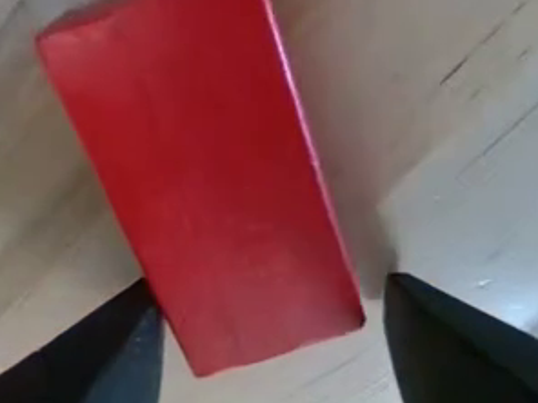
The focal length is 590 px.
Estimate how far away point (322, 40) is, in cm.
8.9
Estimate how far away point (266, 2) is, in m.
0.078
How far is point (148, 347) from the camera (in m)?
0.088
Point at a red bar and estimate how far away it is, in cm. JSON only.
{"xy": [164, 58], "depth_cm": 8.0}
